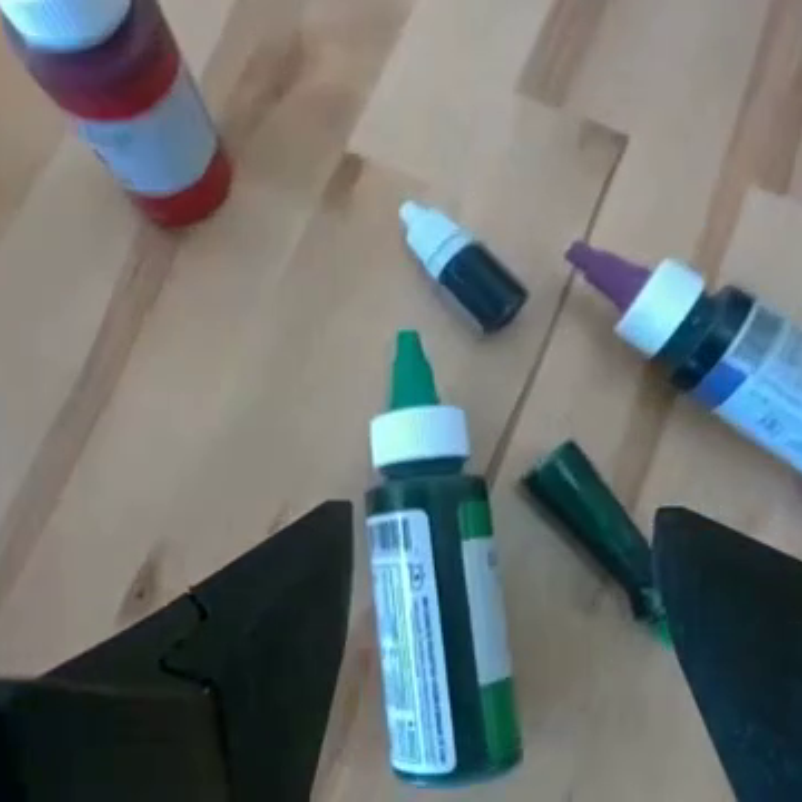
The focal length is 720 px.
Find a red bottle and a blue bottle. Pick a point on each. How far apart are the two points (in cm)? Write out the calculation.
Red bottle: at (134, 101), depth ≈ 17.2 cm
Blue bottle: at (791, 388), depth ≈ 19.7 cm
Offset across the image ≈ 18.3 cm
Depth offset = 19.7 - 17.2 = 2.5 cm
Distance = √(offset across the image² + depth offset²) = √(18.3² + 2.5²) = 18.5 cm
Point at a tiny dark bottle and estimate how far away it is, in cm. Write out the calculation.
Pixel: (468, 268)
Edges: (401, 207), (513, 319)
Span in pixels = √((513 - 401)² + (319 - 207)²) = 158 px
Actual span ≈ 5.0 cm
Distance from the camera = focal length · actual span / span in pixels = 720 · 5.0 / 158 = 22.8 cm
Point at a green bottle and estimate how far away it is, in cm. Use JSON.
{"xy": [435, 602], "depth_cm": 18.0}
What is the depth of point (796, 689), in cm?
7.1
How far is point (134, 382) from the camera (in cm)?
22.2
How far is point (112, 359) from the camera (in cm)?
22.3
